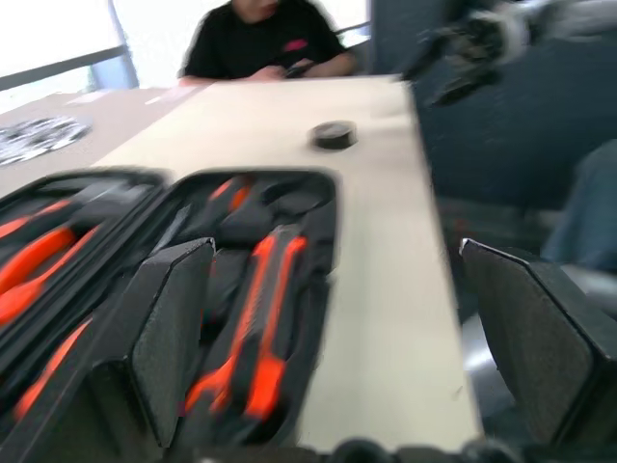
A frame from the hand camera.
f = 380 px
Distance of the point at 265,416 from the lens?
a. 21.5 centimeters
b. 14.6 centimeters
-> b.
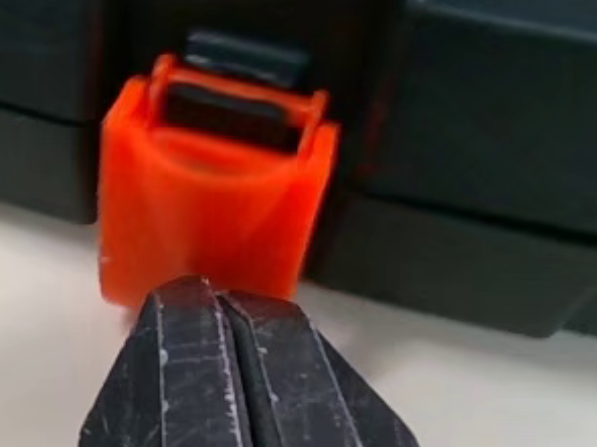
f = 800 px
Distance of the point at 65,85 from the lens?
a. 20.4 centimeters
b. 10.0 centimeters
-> b.
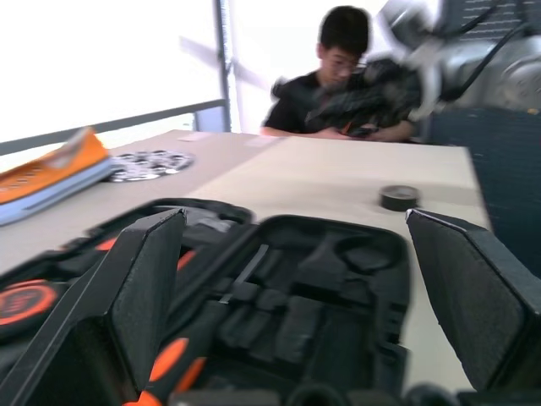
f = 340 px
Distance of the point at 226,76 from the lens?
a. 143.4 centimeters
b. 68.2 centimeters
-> a.
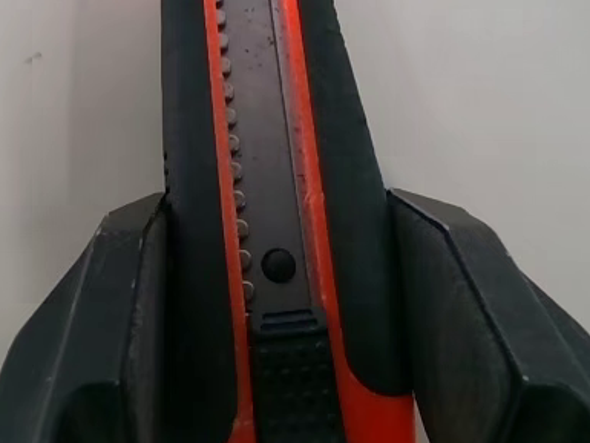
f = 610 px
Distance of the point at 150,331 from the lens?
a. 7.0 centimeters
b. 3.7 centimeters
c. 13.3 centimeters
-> a.
